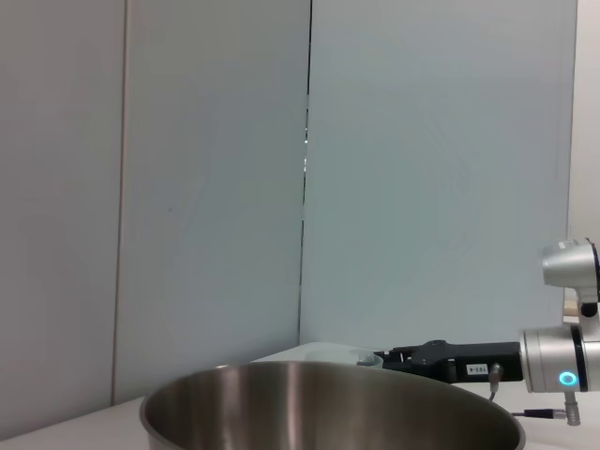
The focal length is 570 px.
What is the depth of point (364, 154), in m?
0.886
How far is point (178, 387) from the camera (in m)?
0.377
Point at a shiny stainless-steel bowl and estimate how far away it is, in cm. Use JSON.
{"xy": [328, 408], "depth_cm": 42.8}
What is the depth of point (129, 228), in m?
0.611
